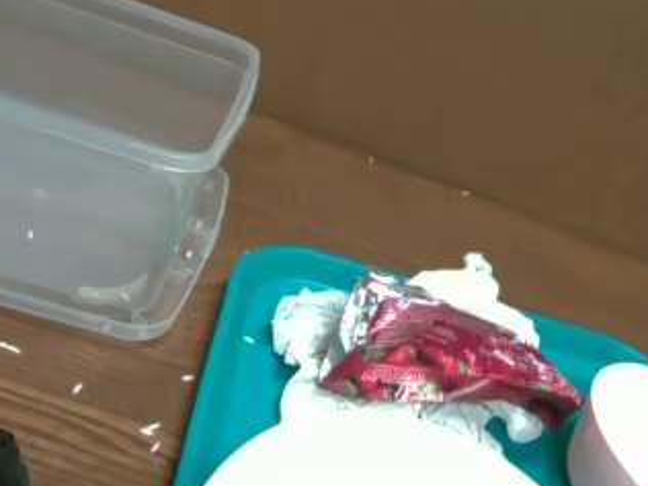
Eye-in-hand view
Q: Say whether the surface at (370, 70) is located less than 10 inches from the camera that shot this.
A: No.
Q: How far is the surface at (372, 259) from where the picture was taken (inches)?
A: 18.6 inches.
Q: How far is the surface at (119, 255) from where the picture was taken (inches)?
A: 13.1 inches.
